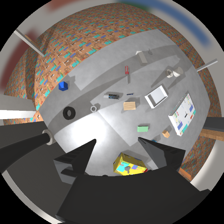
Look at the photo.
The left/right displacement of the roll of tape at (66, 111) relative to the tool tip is 222 mm to the left.
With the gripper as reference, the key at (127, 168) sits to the right.
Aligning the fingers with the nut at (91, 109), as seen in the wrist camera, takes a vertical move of 73 mm up.
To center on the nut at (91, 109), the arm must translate left.
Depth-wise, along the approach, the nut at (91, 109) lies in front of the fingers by 171 mm.
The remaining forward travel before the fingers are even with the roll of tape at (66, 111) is 170 mm.
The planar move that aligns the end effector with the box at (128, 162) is 54 mm to the right and 139 mm down.
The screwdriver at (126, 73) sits 294 mm from the gripper's fingertips.
